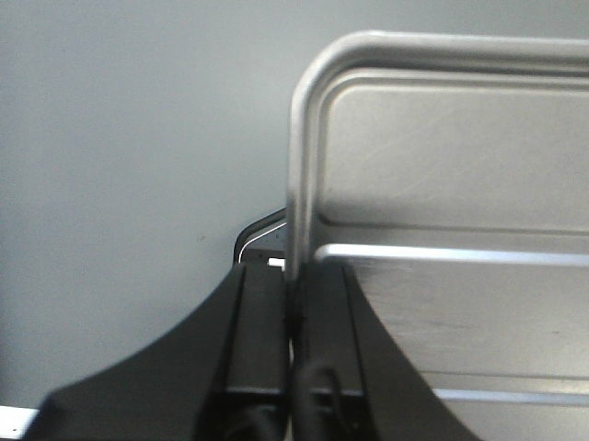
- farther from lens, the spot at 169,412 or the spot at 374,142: the spot at 374,142
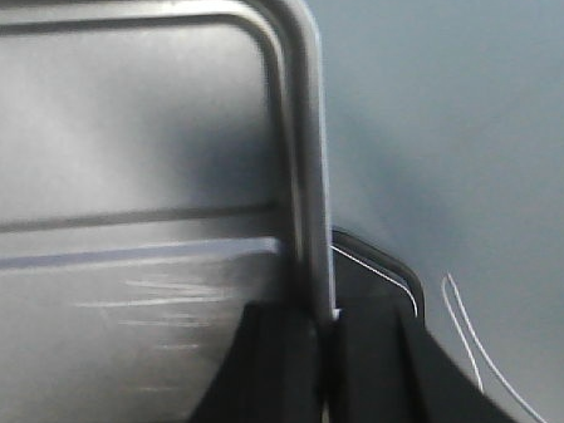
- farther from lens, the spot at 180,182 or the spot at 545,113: the spot at 545,113
